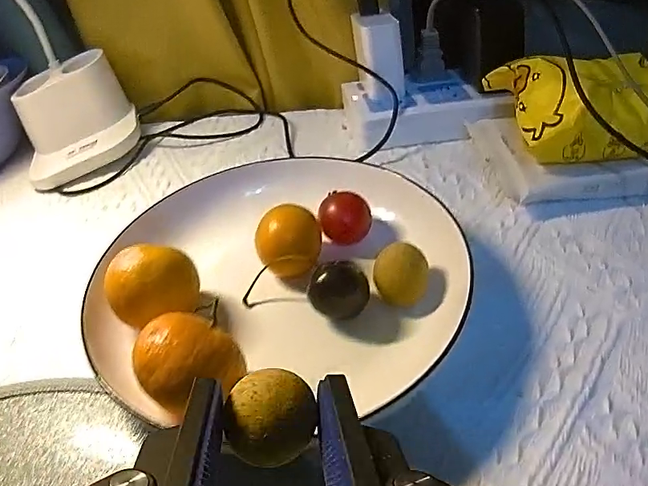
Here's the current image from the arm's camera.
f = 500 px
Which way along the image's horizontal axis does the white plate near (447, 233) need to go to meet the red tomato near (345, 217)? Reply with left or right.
Left.
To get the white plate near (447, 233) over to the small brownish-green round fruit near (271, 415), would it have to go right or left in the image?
Left.
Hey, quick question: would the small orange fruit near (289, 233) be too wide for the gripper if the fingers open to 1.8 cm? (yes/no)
Yes.
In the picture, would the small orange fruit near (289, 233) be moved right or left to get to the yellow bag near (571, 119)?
Right.
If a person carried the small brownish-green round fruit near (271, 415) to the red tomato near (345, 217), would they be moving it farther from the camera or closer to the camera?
Farther.
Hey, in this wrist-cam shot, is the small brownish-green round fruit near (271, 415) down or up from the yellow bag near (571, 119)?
Down.
